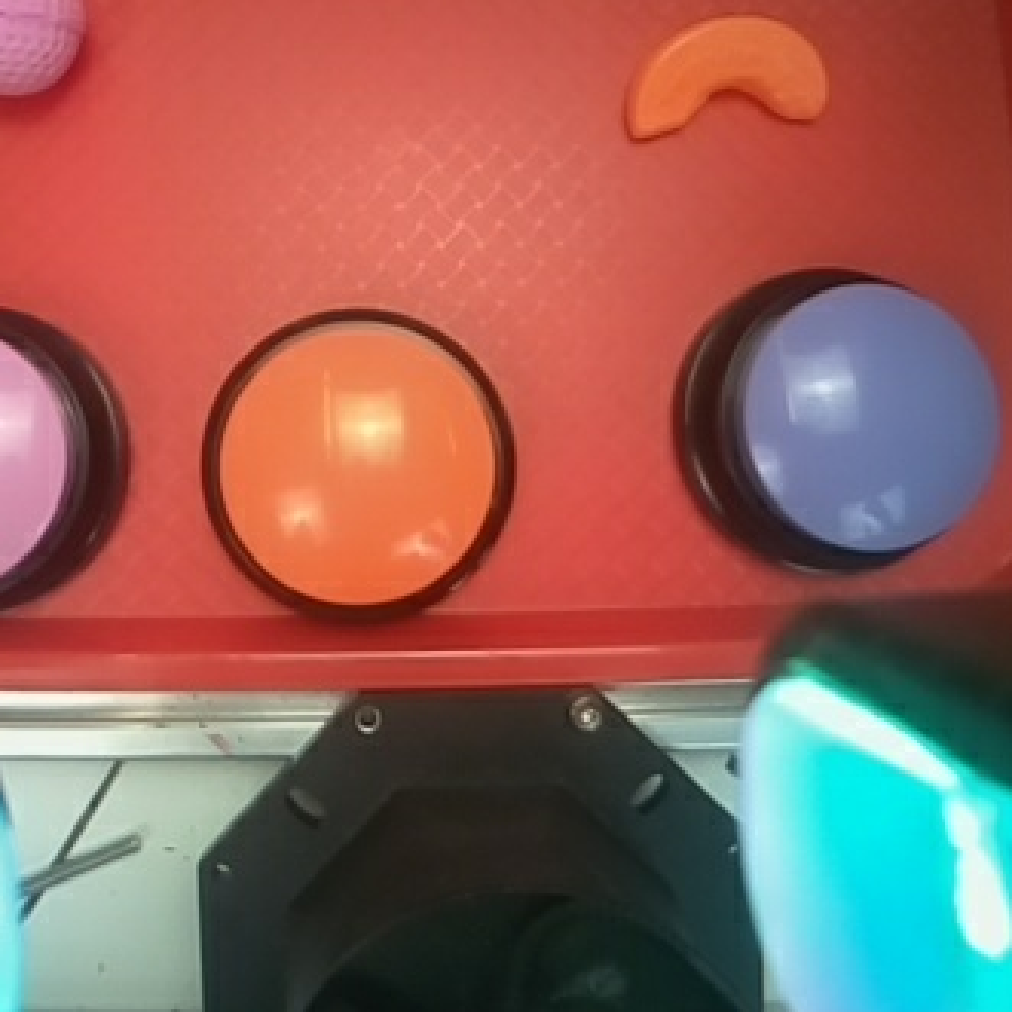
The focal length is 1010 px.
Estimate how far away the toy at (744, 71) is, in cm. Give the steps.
True span ≈ 5.9 cm
Endpoints: (633, 84), (824, 62)
Apparent span = √((824 − 633)² + (84 − 62)²) = 192 px
Distance = focal length × true span ÷ apparent span = 1010 × 5.9 ÷ 192 = 31.0 cm
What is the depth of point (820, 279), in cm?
28.9
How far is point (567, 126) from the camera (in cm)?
30.8
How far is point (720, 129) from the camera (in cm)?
30.9
